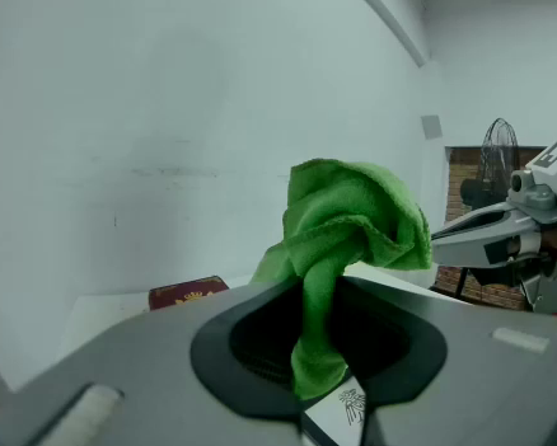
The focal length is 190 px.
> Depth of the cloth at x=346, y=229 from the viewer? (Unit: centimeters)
9.8 centimeters
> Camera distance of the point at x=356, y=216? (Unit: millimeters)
94 millimeters
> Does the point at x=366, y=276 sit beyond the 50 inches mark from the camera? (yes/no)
no
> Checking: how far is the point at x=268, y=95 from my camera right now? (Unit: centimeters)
46.7 centimeters
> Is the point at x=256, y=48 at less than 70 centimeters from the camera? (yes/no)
yes
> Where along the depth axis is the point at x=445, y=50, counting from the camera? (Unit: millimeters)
844 millimeters
